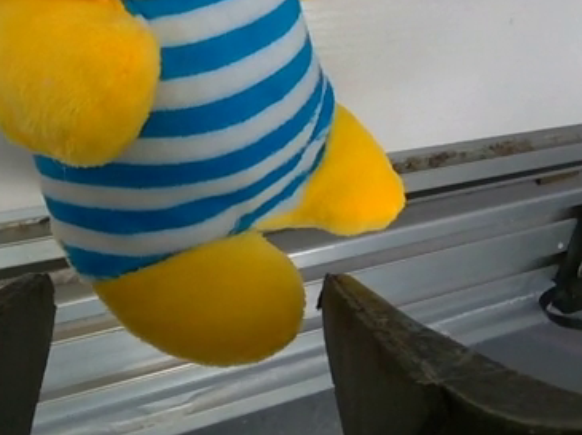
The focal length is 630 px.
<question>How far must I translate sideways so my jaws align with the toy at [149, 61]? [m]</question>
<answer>0.005 to the left</answer>
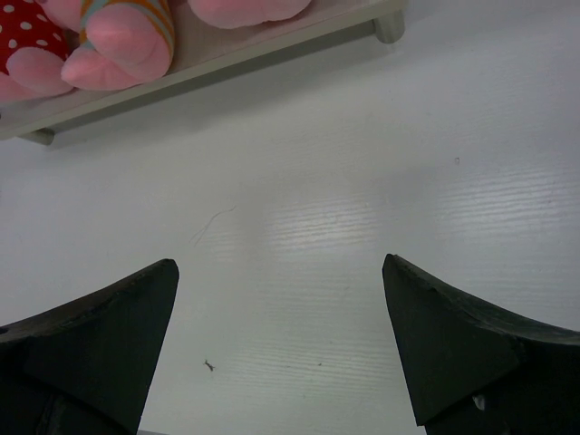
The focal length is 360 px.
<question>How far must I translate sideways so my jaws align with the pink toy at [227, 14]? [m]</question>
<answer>0.038 to the left</answer>
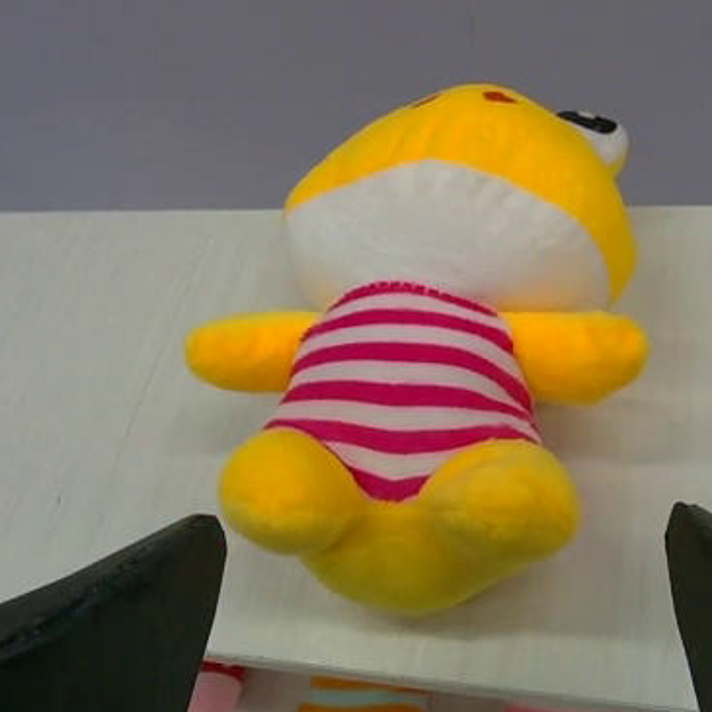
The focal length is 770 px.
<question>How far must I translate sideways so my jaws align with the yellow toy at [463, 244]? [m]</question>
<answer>0.004 to the right</answer>
